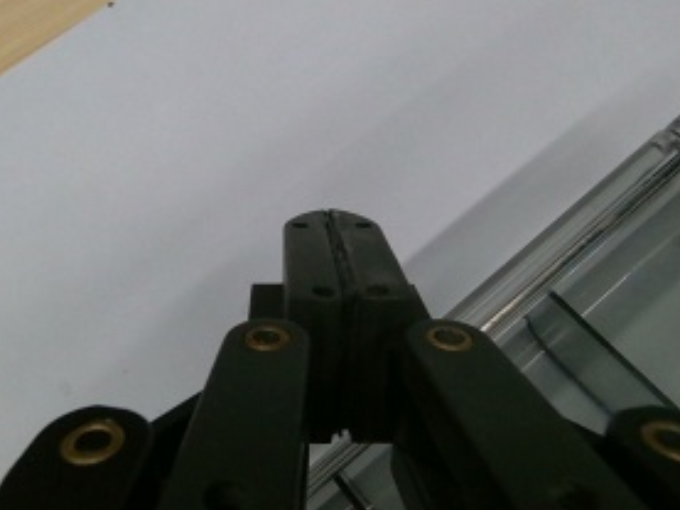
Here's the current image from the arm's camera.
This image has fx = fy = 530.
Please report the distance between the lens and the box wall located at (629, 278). 0.14 m.
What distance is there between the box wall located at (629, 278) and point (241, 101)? Around 0.12 m.
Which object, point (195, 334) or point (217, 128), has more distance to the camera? Point (217, 128) is further away.
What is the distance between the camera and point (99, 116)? About 0.17 m from the camera.
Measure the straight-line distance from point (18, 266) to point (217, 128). Looks like 0.07 m.
